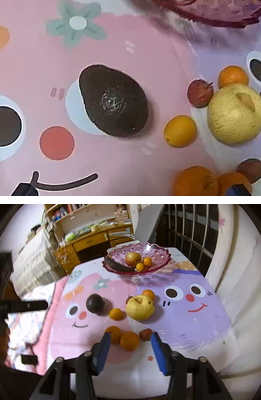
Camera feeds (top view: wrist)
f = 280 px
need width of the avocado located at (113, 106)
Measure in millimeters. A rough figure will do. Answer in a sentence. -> Width-wise, the avocado located at (113, 106) comes in at 57 mm.
